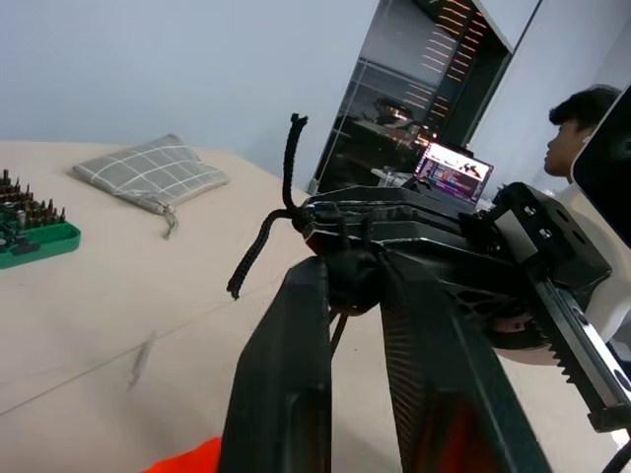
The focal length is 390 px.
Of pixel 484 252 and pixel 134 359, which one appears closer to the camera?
pixel 484 252

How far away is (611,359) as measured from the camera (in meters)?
0.098

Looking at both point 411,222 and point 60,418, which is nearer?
point 411,222

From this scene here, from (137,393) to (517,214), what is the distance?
0.231 metres

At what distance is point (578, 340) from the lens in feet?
0.330

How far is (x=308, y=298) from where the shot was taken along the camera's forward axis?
0.077 m

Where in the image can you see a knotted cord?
[340, 265]

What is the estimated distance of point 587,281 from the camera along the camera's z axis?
11.1 cm

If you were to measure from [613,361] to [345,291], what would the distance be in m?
0.072

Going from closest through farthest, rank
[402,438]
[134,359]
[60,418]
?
[402,438] → [60,418] → [134,359]

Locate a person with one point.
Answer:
(582,117)

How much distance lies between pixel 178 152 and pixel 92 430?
1.510 ft

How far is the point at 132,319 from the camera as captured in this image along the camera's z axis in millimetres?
293

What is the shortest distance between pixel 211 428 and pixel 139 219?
0.916 feet

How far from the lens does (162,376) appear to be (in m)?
0.255

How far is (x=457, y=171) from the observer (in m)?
1.273

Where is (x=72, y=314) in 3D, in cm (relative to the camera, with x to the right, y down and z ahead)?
(-17.1, 5.4, 27.6)

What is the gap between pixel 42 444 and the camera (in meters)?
0.193

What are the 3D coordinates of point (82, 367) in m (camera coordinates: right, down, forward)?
(-0.143, 0.080, 0.241)
